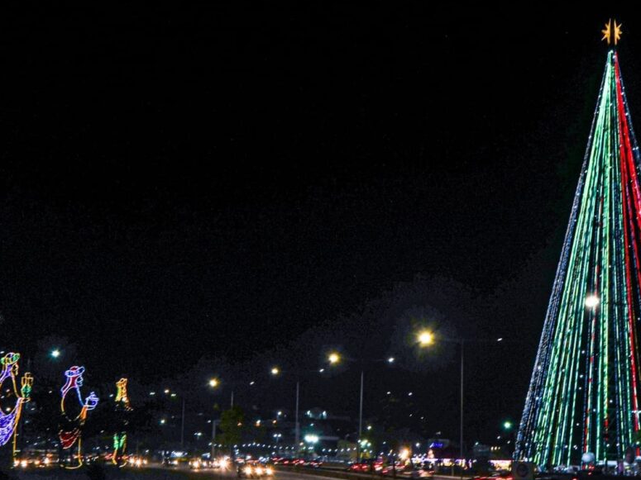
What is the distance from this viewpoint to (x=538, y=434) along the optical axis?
69.1m

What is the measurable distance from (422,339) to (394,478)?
2690 centimetres

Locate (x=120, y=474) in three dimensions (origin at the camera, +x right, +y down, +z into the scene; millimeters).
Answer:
(-16235, 19081, 78071)

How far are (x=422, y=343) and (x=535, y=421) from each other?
1024 inches

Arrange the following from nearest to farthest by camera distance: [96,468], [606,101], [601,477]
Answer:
[96,468]
[606,101]
[601,477]

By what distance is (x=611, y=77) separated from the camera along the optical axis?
60077mm

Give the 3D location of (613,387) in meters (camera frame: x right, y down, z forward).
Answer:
(21.70, 10.92, 69.87)

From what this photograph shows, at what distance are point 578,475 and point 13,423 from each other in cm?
4426

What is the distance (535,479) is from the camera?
59.8 metres

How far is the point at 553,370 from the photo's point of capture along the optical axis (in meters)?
61.9

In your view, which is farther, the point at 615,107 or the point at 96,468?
the point at 615,107

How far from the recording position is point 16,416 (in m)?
75.6

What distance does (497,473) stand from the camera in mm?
73431

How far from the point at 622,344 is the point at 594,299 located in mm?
26127

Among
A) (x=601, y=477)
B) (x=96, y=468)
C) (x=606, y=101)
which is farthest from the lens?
(x=601, y=477)

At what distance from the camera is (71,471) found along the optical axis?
80.2 m

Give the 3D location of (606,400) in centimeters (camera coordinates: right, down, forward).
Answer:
(1889, 1059, 6222)

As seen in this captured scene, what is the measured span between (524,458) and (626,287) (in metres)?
14.1

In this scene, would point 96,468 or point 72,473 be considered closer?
point 96,468

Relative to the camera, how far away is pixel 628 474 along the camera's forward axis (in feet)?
252

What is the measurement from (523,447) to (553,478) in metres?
6.31

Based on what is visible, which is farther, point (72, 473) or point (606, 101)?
point (72, 473)

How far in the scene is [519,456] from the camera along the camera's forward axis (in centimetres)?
6896
